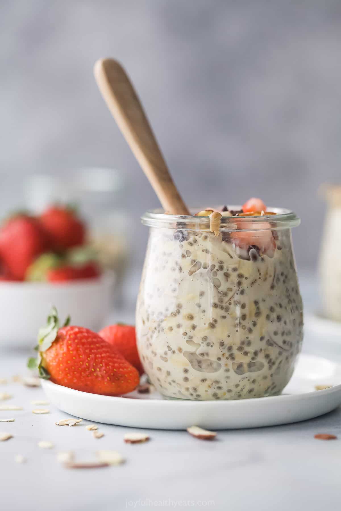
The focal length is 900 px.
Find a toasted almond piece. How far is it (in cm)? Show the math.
Position in the image: (86, 465)
Edge pixels: (65, 465), (109, 464)
Size in pixels = √((109 - 65)² + (465 - 464)²) = 44 px
Actual size ≈ 1.6 cm
Depth = focal length · actual size / size in pixels = 900 · 1.6 / 44 = 32.7 cm
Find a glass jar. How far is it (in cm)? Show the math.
Position in the image: (218, 305)
Edge pixels: (216, 399), (231, 206)
Size in pixels = √((231 - 216)² + (399 - 206)²) = 194 px
Actual size ≈ 7.9 cm
Depth = focal length · actual size / size in pixels = 900 · 7.9 / 194 = 36.6 cm
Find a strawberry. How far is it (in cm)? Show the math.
Position in the image: (81, 360)
Edge pixels: (39, 339), (136, 386)
Size in pixels = √((136 - 39)² + (386 - 339)²) = 108 px
Actual size ≈ 4.6 cm
Depth = focal length · actual size / size in pixels = 900 · 4.6 / 108 = 38.3 cm
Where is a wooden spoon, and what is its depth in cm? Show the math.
Position in the image: (137, 132)
Edge pixels: (101, 58), (178, 213)
Size in pixels = √((178 - 101)² + (213 - 58)²) = 173 px
Actual size ≈ 7.7 cm
Depth = focal length · actual size / size in pixels = 900 · 7.7 / 173 = 40.1 cm
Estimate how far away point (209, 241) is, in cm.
36.3
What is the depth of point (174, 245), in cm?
37.0
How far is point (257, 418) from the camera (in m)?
0.36
